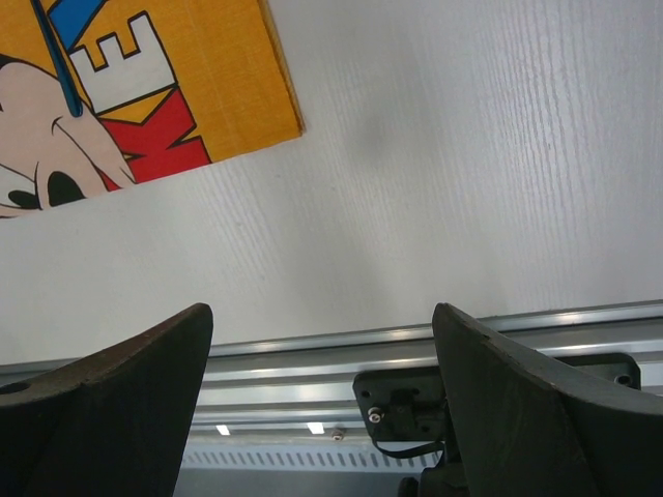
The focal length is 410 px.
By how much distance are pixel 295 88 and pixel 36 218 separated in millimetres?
256

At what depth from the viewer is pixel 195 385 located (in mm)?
128

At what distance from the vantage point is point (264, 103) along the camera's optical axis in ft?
0.82

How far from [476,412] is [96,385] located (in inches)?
3.51

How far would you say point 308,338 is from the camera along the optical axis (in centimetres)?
33.0

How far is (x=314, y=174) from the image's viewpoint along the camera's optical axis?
264 millimetres

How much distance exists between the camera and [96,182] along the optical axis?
1.002 feet

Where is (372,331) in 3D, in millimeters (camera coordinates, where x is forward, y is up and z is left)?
(314, -62, -32)

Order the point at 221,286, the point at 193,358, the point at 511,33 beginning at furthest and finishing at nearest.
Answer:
the point at 221,286
the point at 511,33
the point at 193,358

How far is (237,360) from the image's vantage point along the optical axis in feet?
1.19

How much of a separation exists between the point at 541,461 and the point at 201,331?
0.337 ft

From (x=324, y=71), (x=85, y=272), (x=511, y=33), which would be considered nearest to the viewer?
(x=511, y=33)

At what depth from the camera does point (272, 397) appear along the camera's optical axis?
0.37 meters

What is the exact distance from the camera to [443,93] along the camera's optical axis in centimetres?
22.5

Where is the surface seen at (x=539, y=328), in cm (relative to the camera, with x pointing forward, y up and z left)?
(27.9, -5.3, -14.4)

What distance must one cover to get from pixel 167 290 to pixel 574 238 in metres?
0.30

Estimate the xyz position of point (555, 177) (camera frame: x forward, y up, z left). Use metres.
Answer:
(0.231, 0.043, -0.129)

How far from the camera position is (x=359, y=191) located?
262 millimetres

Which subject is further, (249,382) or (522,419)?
(249,382)

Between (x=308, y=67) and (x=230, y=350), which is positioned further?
(x=230, y=350)

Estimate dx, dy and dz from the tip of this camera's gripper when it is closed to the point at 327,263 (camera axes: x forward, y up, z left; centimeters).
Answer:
(14.3, 1.2, -0.1)

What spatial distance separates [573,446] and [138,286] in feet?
1.14

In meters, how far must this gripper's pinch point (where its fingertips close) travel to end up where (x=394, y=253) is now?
0.14

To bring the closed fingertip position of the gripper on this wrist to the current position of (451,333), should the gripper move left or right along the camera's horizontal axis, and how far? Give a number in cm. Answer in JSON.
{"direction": "right", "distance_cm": 4.1}

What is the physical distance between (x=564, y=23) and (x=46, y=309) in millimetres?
466

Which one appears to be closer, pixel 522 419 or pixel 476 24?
pixel 522 419

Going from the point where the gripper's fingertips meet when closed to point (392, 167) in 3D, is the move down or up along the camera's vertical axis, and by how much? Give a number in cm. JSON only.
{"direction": "up", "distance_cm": 7.2}
